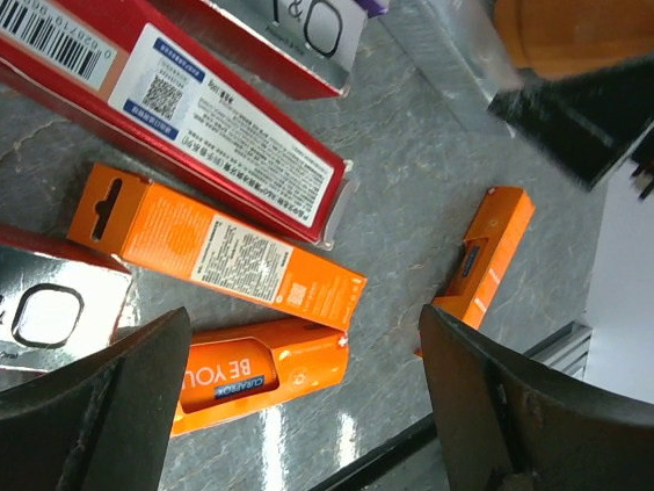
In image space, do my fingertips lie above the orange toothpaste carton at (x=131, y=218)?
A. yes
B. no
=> B
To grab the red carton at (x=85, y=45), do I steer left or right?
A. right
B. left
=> B
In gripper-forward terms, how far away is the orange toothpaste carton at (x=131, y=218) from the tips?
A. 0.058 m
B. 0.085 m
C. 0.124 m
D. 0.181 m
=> A
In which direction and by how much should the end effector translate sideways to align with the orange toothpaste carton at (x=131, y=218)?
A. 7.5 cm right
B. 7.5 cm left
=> B
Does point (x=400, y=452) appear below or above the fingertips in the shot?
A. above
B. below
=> B
